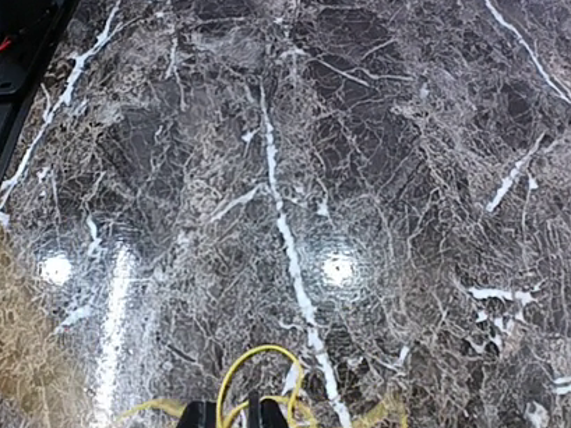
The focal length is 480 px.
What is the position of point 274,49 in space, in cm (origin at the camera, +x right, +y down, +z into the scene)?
(-0.7, -12.4, 34.8)

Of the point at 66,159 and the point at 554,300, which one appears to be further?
the point at 66,159

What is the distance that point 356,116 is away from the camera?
31.2cm

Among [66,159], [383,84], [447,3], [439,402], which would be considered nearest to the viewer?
[439,402]

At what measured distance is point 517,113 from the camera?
0.31 metres

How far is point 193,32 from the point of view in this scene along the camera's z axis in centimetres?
36.2

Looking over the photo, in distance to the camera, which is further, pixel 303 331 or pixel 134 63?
pixel 134 63

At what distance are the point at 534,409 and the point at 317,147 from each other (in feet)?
0.66

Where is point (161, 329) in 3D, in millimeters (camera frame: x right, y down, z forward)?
(-64, 62, 242)

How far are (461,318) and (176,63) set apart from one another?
0.27 meters

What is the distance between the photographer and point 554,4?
38.1 centimetres

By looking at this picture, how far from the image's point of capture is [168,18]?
0.37 m

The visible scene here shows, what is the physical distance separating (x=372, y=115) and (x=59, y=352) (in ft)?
0.80

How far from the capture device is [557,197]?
27.7 cm

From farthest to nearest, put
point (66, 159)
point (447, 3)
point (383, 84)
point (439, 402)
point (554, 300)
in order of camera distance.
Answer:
point (447, 3) → point (383, 84) → point (66, 159) → point (554, 300) → point (439, 402)

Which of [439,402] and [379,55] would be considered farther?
[379,55]

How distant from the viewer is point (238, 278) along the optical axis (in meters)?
0.26

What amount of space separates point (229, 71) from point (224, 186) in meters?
0.10

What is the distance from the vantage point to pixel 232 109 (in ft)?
1.04

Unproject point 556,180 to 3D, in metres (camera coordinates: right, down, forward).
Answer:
(0.180, -0.019, 0.283)

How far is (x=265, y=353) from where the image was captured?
23.5 cm

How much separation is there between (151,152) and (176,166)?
2.1cm

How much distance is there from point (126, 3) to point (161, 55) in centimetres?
9.2
